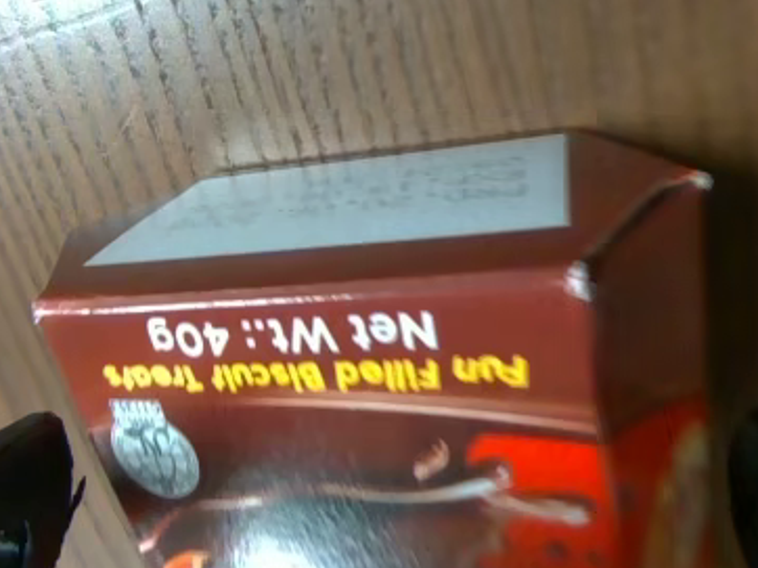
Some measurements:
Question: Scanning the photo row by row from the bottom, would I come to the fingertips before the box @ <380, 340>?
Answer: yes

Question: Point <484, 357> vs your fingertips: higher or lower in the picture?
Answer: higher

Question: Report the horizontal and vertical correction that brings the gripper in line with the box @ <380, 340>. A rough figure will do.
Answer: 1 millimetre left; 32 millimetres up

